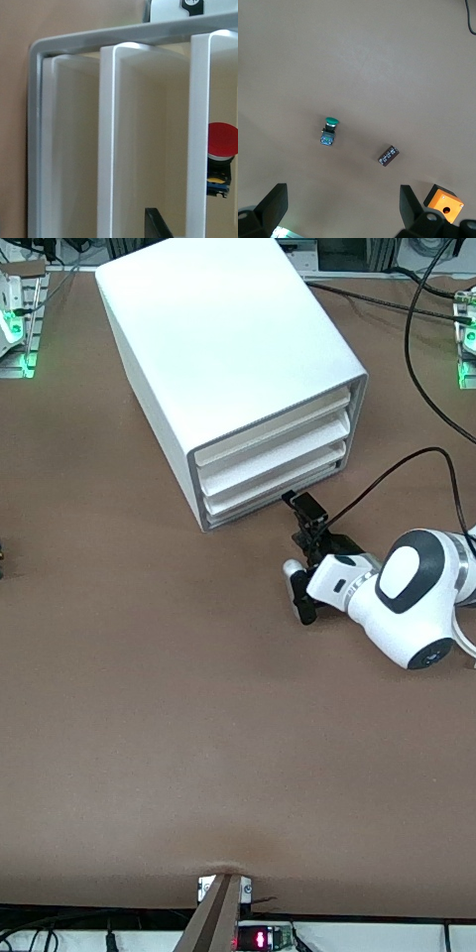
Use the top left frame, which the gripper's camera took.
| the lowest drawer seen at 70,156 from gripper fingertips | 98 millimetres |
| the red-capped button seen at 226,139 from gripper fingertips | 152 millimetres |
